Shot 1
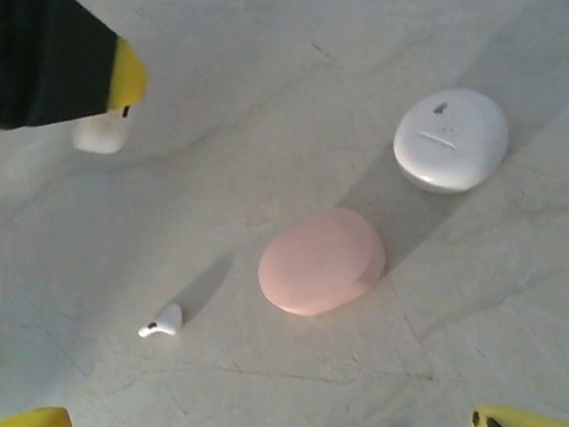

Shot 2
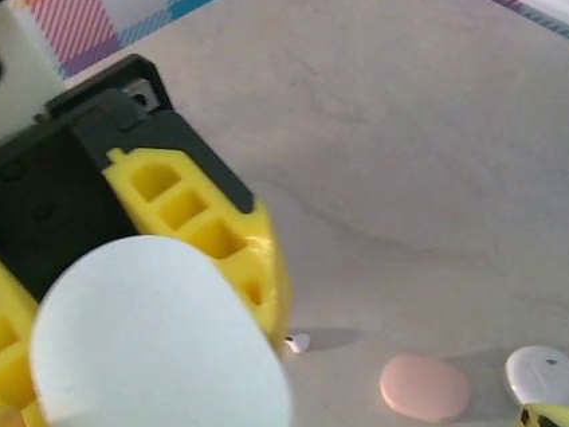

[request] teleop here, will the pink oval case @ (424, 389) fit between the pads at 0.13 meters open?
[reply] Yep.
